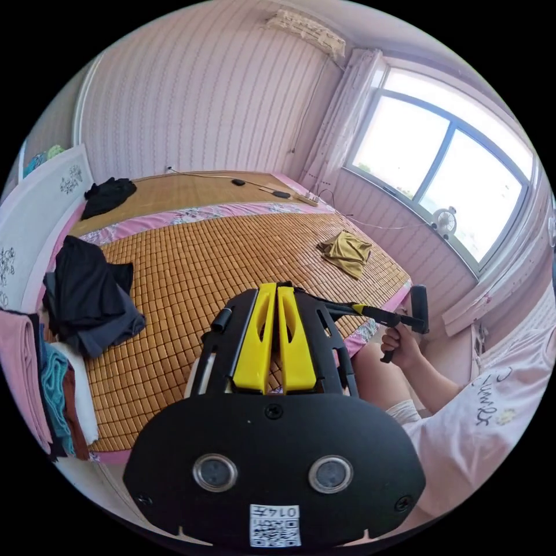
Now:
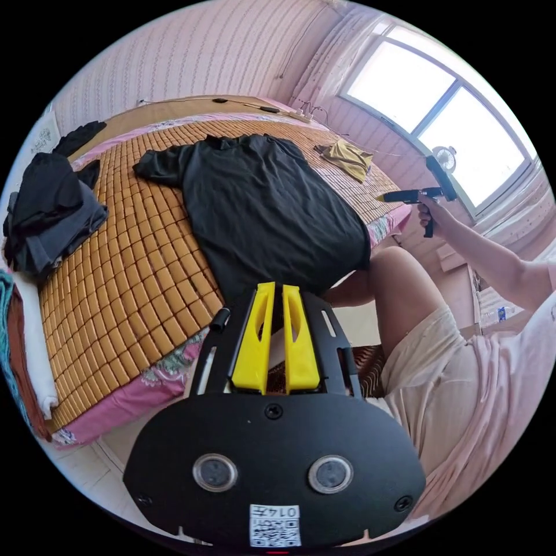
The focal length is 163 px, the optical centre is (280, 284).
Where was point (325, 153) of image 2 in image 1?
[326, 252]
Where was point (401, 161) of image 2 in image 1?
[402, 233]
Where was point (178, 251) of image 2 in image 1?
hidden
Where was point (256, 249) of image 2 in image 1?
hidden
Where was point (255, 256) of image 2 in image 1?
hidden
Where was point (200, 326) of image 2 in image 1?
hidden
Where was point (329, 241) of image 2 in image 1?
hidden
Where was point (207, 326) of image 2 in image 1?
hidden
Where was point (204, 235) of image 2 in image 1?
hidden
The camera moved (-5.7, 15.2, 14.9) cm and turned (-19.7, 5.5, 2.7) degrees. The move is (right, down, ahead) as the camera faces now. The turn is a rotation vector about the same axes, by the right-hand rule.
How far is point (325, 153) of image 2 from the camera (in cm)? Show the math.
In image 1: (326, 252)
Lens distortion: too large to triangulate
Estimated depth ~ 58.7 cm
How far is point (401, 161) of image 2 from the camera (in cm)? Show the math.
In image 1: (402, 233)
Lens distortion: too large to triangulate
Estimated depth ~ 103.9 cm
